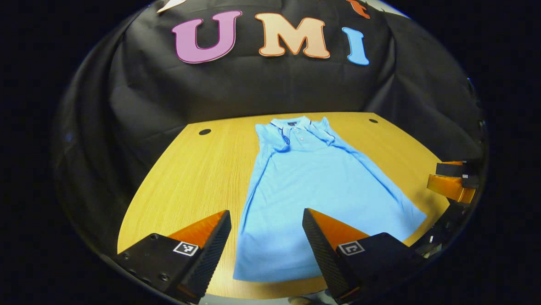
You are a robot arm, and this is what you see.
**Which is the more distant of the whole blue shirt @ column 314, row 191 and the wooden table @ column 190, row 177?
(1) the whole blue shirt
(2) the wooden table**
(2)

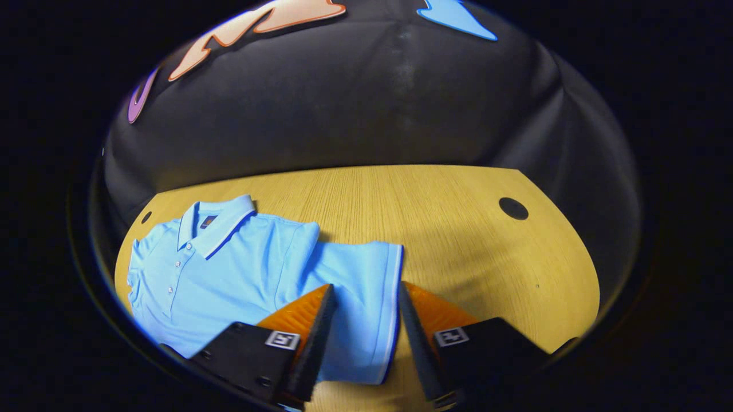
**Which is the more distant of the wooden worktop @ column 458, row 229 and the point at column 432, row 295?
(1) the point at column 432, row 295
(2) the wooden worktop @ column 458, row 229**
(2)

